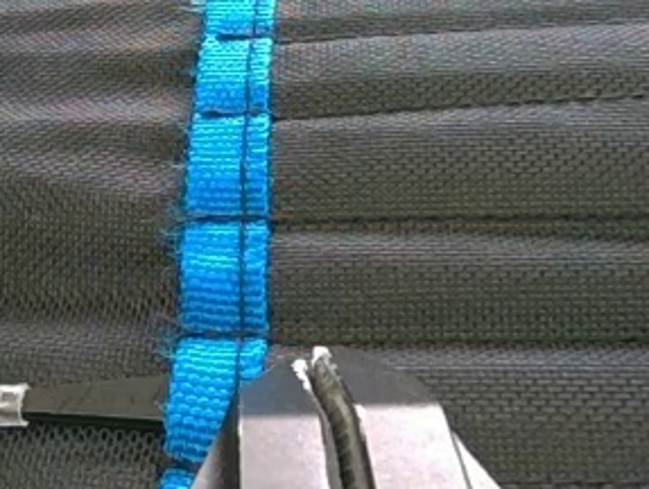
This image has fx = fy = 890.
What's the spatial distance between the spot at (295,107) and the spot at (338,438)?
A) 0.087 meters B) 0.185 meters
A) 0.087 meters
Depth reading at the spot at (295,107)?
A) 0.079 meters B) 0.040 meters C) 0.298 meters D) 0.153 meters
D) 0.153 meters
need distance the spot at (476,195) to the spot at (247,84)
A) 0.045 meters B) 0.010 meters C) 0.021 meters
A) 0.045 meters
Tell me the distance from the viewpoint to the spot at (338,438).
A) 0.076 meters B) 0.037 meters C) 0.018 meters
A) 0.076 meters
Guess how far the spot at (550,207) is from the lens.
A) 0.139 meters B) 0.089 meters
A) 0.139 meters
Is the separation between the spot at (247,84) and the camera under 0.08 meters?
A) Yes B) No
B) No
What's the camera's distance to the spot at (331,152)?
A) 0.144 meters B) 0.249 meters
A) 0.144 meters
I need to know if the spot at (476,195) is closer than 0.23 meters to the camera.
A) Yes B) No
A) Yes
